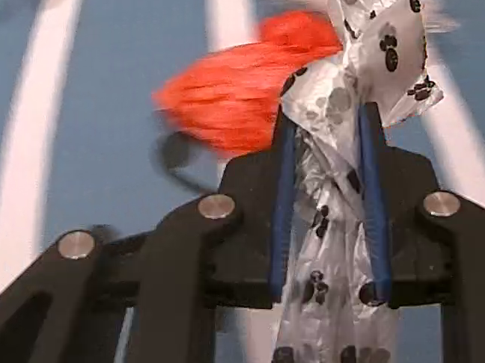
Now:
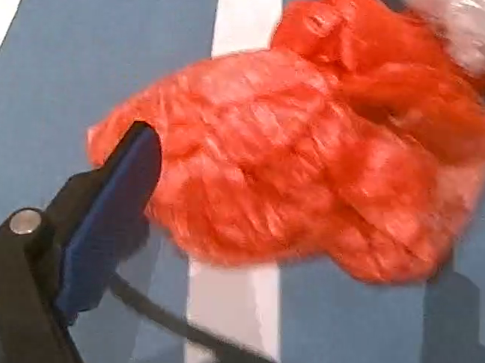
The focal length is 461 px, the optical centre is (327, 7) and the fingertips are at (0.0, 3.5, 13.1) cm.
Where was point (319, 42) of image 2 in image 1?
[286, 38]
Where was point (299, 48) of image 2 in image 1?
[276, 42]
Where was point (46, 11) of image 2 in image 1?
[92, 32]
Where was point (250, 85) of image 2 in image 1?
[255, 60]
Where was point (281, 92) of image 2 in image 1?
[271, 63]
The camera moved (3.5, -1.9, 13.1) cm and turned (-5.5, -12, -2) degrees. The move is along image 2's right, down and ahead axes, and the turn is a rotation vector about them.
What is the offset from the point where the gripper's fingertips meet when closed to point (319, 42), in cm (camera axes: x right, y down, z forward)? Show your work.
In image 1: (286, 38)
Lens distortion: small
Corrected for the turn = (286, 38) rotated by (5.5, 12, 2) degrees = (383, -6)
Disparity in x = 383 - 319 = 64 px
Pixels from centre = 383 - 327 = 56 px
Depth = (focal length * move right - pixels from centre * move ahead) / disparity = (461 * 3.5 - 56 * 13.1) / 64 = (1613.5 - 733.6) / 64 = 879.9 / 64 = 13.7 cm
Right of the camera = (x - centre x) * depth / focal length = (319 - 327) * 13.7 / 461 = -0.2 cm
Down from the camera = (y - centre y) * depth / focal length = (42 - 7) * 13.7 / 461 = 1.0 cm
From the fingertips = (right, down, depth) - fingertips = (-0.2, 1.0, 13.7) - (0.0, 3.5, 13.1) = (-0.2, -2.5, 0.6) cm
Between the fingers? no
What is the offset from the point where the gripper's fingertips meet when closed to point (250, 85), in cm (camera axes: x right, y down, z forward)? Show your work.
In image 1: (255, 60)
Lens distortion: small
Corrected for the turn = (255, 60) rotated by (5.5, 12, 2) degrees = (351, 14)
Disparity in x = 351 - 250 = 101 px
Pixels from centre = 351 - 327 = 24 px
Depth = (focal length * move right - pixels from centre * move ahead) / disparity = (461 * 3.5 - 24 * 13.1) / 101 = (1613.5 - 314.4) / 101 = 1299.1 / 101 = 12.9 cm
Right of the camera = (x - centre x) * depth / focal length = (250 - 327) * 12.9 / 461 = -2.2 cm
Down from the camera = (y - centre y) * depth / focal length = (85 - 7) * 12.9 / 461 = 2.2 cm
From the fingertips = (right, down, depth) - fingertips = (-2.2, 2.2, 12.9) - (0.0, 3.5, 13.1) = (-2.2, -1.3, -0.2) cm
Between the fingers? maybe
